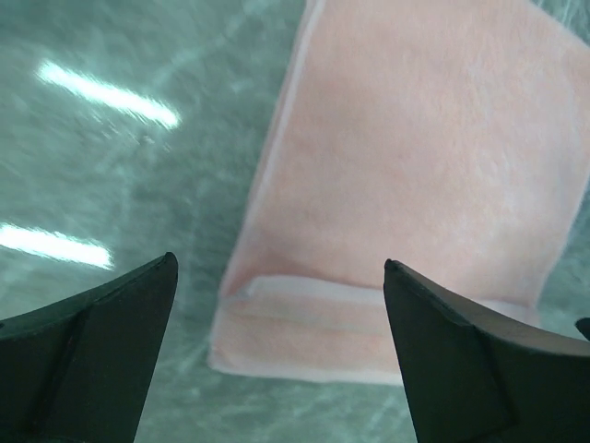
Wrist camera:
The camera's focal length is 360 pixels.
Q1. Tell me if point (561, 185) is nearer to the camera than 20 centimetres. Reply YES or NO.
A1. NO

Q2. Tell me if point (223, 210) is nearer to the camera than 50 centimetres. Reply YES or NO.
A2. YES

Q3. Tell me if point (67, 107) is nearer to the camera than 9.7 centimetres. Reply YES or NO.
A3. NO

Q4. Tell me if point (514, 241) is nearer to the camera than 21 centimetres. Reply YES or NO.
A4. NO

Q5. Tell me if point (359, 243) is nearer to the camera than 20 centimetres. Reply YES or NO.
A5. NO

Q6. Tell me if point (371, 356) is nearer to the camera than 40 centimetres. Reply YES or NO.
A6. YES

